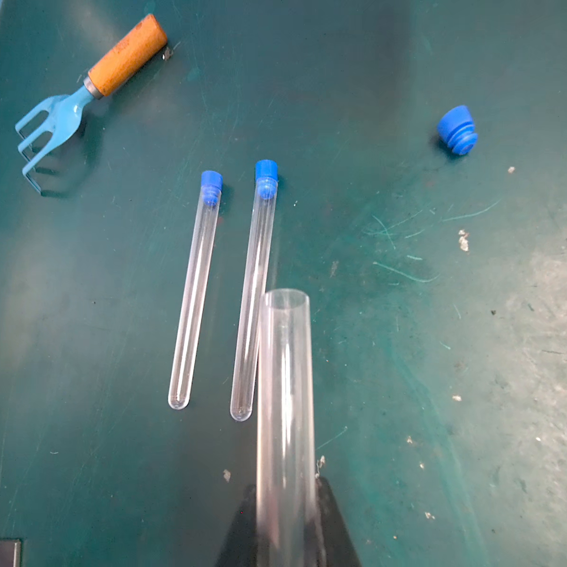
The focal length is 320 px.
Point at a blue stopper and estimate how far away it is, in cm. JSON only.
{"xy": [456, 124], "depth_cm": 17.0}
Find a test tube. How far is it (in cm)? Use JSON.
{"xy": [210, 180], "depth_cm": 22.7}
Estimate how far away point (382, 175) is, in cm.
19.3
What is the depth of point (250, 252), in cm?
21.5
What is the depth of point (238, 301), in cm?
21.3
